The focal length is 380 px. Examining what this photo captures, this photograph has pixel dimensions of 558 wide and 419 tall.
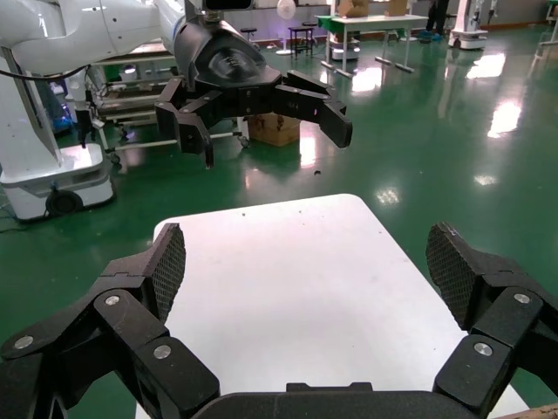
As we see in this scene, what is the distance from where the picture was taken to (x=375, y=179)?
8.018ft

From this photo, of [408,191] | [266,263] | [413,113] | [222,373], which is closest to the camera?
[222,373]

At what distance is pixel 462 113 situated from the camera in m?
3.32

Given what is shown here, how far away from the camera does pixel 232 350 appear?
2.117ft

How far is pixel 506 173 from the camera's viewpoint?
2427mm

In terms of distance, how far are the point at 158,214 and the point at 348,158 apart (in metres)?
1.36

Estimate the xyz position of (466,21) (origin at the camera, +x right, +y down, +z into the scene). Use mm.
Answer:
(2612, -2611, 5266)

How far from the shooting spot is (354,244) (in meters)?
0.87

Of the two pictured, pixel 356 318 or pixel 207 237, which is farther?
pixel 207 237

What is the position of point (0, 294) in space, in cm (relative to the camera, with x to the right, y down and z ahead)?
(-125.5, 38.4, 169.4)

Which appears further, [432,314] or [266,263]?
[266,263]

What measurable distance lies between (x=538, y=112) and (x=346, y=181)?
2.09 metres

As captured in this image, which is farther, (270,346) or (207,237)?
(207,237)

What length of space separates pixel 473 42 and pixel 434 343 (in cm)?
594.9

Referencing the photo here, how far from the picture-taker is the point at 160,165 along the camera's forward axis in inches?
107.80

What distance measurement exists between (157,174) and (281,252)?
6.491 ft

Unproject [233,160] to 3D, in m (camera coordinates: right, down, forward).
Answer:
(-0.332, -0.356, 2.766)

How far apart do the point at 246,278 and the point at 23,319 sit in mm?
1300

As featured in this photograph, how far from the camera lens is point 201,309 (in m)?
0.72

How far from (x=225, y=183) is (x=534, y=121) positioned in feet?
8.47

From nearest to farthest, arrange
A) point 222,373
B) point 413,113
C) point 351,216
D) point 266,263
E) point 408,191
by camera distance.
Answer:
point 222,373, point 266,263, point 351,216, point 408,191, point 413,113

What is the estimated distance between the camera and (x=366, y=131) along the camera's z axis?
309.2 cm

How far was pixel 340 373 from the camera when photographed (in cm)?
60.4
